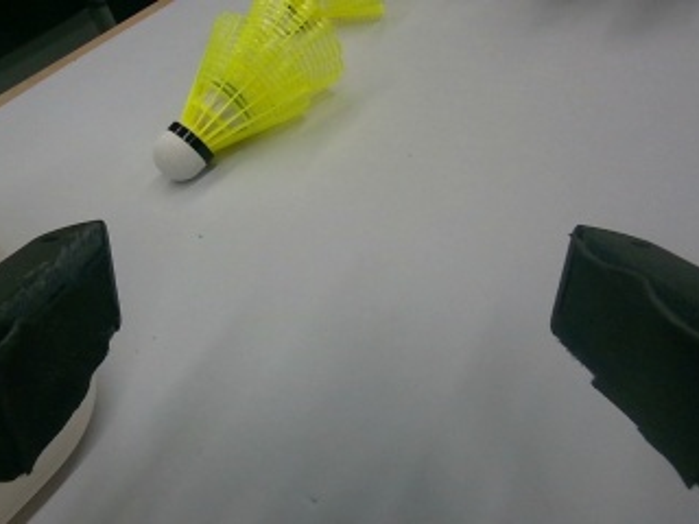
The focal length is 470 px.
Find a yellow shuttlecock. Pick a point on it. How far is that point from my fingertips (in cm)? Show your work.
Where the fingertips would meet: at (344, 289), depth ≈ 11.2 cm
Yellow shuttlecock: at (271, 64), depth ≈ 23.9 cm
Forward = object depth − fingertip depth = 23.9 − 11.2 = 12.7 cm
Right of the fingertips ≈ -2.4 cm
Down from the fingertips ≈ -10.6 cm
Total distance = √(forward² + right² + down²) = √(12.7² + (-2.4)² + (-10.6)²) = 16.7 cm
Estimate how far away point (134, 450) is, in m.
0.146
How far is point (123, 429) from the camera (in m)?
0.153
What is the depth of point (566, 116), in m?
0.213
